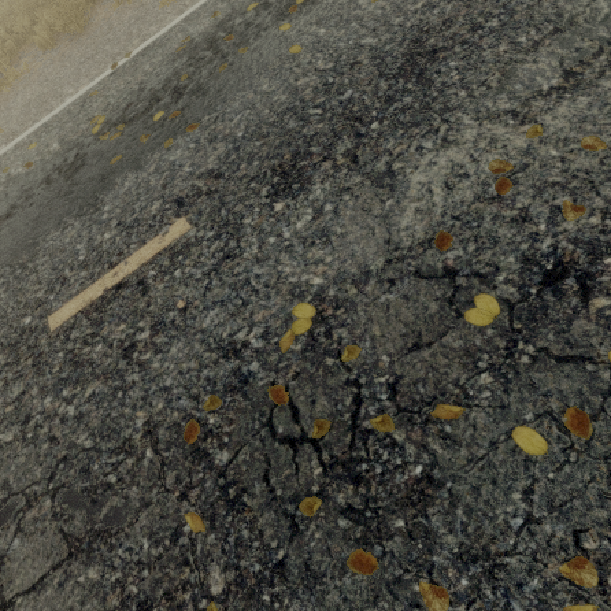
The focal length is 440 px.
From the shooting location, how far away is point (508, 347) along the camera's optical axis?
8.53 feet

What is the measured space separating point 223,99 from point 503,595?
4.45 m

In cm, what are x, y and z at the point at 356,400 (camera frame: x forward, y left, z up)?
(267, -29, -56)

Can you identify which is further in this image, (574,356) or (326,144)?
(326,144)

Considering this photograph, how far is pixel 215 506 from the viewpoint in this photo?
2.60m

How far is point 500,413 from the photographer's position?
2471mm

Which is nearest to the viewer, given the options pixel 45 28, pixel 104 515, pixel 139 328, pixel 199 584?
pixel 199 584

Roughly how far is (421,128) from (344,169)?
0.65 m

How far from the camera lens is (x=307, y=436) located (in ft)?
8.70

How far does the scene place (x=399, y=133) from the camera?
137 inches

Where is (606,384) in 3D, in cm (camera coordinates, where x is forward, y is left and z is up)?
(242, -149, -39)

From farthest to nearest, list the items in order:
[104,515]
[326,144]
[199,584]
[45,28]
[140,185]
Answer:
[45,28] > [140,185] > [326,144] > [104,515] > [199,584]

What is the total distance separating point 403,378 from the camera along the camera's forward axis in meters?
2.66

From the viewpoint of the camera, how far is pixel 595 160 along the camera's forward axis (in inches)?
116

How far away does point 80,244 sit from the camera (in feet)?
13.1

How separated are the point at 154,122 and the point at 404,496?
4315mm

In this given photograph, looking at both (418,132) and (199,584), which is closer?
(199,584)

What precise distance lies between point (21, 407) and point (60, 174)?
9.11ft

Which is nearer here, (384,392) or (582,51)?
(384,392)

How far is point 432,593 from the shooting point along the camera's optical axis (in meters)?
2.20

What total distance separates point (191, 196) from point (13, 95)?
542 centimetres

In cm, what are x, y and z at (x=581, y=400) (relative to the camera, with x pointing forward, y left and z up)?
(241, -137, -47)

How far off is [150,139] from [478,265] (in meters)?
3.52
